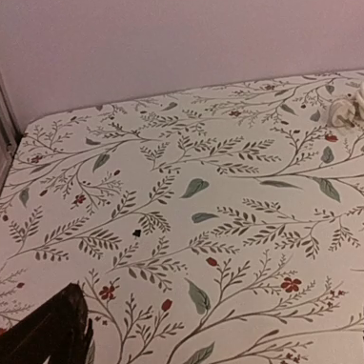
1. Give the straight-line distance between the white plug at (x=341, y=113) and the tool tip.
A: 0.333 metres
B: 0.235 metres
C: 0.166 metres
A
